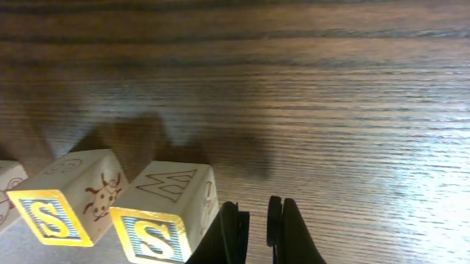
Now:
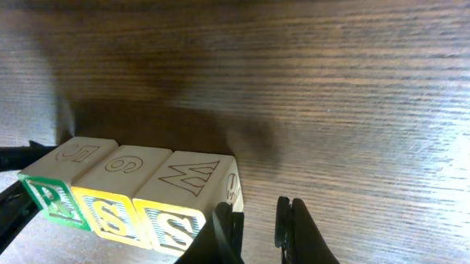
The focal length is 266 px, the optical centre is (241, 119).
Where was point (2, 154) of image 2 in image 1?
moved
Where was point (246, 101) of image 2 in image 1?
[142, 139]
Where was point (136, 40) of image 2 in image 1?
[51, 89]
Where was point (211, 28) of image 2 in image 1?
[107, 82]
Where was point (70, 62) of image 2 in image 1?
out of view
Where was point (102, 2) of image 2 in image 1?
[21, 59]
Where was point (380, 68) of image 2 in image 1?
[232, 115]
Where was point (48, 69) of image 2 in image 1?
out of view
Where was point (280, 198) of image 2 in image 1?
on the gripper
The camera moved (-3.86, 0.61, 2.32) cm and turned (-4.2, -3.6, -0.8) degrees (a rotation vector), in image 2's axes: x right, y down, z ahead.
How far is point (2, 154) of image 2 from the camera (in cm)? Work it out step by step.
In image 1: it moved, so can't triangulate
Depth: about 11.6 cm
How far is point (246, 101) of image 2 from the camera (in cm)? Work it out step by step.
In image 1: (142, 139)
Lens distortion: small
Corrected for the turn = (142, 139) rotated by (4.2, 3.6, 0.8) degrees = (161, 118)
Parallax in x = 161 - 246 = -85 px
Pixels from centre = 161 - 241 = -80 px
Depth = (focal length * move right - pixels from centre * move ahead) / parallax = (266 * (-3.86) - (-80) * 2.32) / (-85) = (-1026.76 - (-185.6)) / (-85) = -841.16 / (-85) = 9.9 cm
